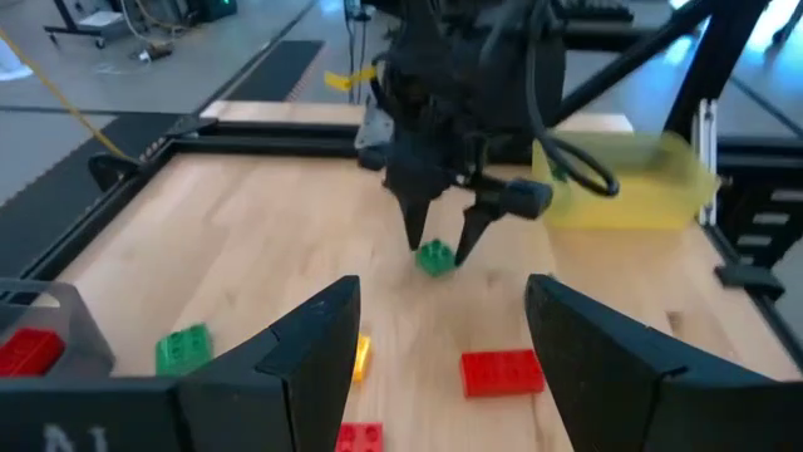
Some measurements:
Prompt: With the origin at the small green studded brick @ x=433, y=256 and x increasing to the left in the image, is the green block @ x=182, y=347's x coordinate negative or positive?
a: positive b: negative
Response: a

Prompt: If this image were shown on a transparent display and viewed from its front, is the small green studded brick @ x=433, y=256 to the left or right of the green block @ x=182, y=347?
a: right b: left
Response: a

